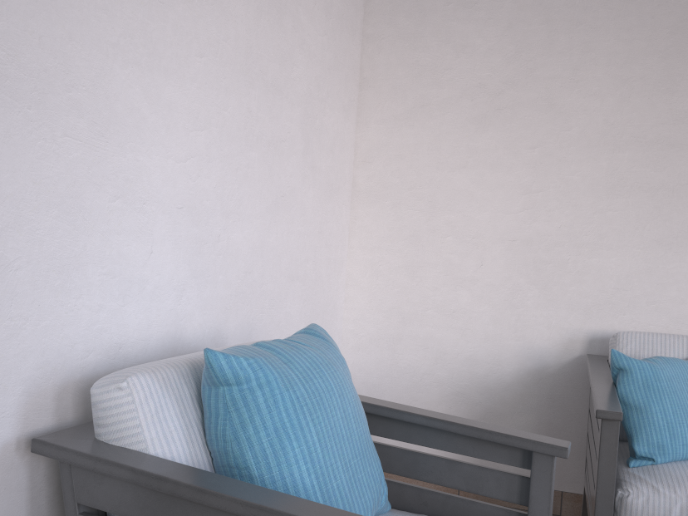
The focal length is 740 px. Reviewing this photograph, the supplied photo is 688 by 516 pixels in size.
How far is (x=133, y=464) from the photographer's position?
1161 millimetres

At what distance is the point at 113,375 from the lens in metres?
1.28

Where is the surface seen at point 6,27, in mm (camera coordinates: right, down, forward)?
(-534, -365, 1163)

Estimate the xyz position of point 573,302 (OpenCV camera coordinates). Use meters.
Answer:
(0.89, 0.17, 2.87)

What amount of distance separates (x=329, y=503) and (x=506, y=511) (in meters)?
0.57

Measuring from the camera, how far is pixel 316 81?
2.59m

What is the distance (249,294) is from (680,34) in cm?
190

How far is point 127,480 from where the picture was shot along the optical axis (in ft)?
3.76

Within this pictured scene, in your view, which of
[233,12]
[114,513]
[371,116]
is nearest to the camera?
[114,513]

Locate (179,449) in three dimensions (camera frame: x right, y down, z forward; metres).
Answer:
(-0.28, 0.33, 1.27)

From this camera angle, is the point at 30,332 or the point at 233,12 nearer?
the point at 30,332

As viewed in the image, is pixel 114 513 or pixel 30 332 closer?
pixel 114 513

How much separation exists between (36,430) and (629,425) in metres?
1.73

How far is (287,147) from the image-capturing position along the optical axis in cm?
237

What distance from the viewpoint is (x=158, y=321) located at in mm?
1673

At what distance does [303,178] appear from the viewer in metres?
2.53

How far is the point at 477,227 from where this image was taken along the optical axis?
297 cm

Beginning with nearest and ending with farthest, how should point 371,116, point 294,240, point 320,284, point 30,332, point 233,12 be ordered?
point 30,332 → point 233,12 → point 294,240 → point 320,284 → point 371,116

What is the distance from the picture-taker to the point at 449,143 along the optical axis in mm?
3004

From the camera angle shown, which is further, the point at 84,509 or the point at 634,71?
the point at 634,71

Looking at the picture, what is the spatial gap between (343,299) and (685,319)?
133 cm

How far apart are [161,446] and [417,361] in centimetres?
190

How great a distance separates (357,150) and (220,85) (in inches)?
50.4
